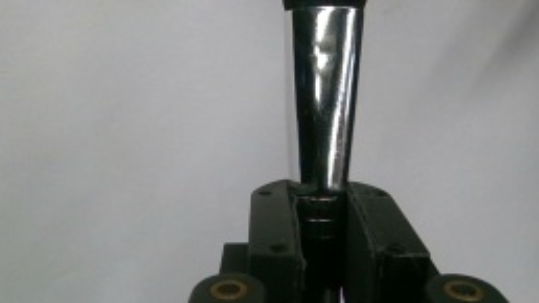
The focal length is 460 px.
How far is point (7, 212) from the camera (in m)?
0.16
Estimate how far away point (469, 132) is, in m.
0.24
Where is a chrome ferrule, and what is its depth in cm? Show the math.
Location: (322, 26)
Opposite edges: (324, 7), (324, 191)
Size in pixels = 191 - 7 = 184 px
Real size ≈ 3.2 cm
Distance = focal length * real size / size in pixels = 460 * 3.2 / 184 = 8.0 cm
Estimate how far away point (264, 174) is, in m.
0.20
